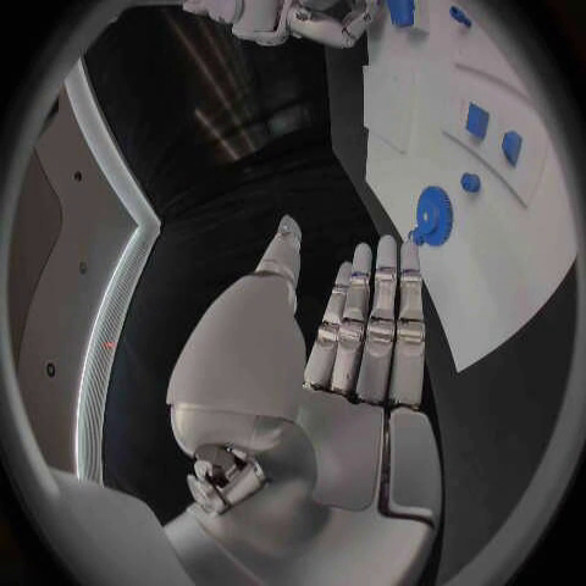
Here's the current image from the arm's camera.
### The point at [235, 115] vs the point at [265, 148]: is the first one farther from the camera?
A. Yes B. No
B

### The point at [379, 130] vs the point at [335, 193]: is the first one farther from the camera?
A. No B. Yes
A

### The point at [266, 198] vs the point at [264, 244]: is the first one farther from the camera?
A. No B. Yes
B

### how far the point at [379, 130] from the point at [335, 193]
A. 1.968 meters B. 0.443 meters C. 4.145 meters D. 0.934 meters
D

### If I'm looking through this camera, how far away is the point at [316, 206]?
A. 1.033 meters B. 0.485 meters C. 0.708 meters D. 0.332 meters
A

### Say how far the point at [264, 244] is from the point at [316, 206].
A. 0.191 meters B. 0.043 meters C. 0.403 meters D. 0.091 meters
C

